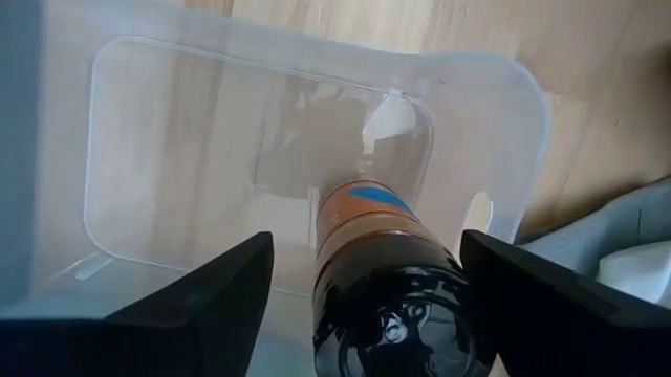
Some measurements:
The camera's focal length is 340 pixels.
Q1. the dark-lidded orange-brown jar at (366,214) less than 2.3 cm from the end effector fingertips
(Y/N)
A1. Y

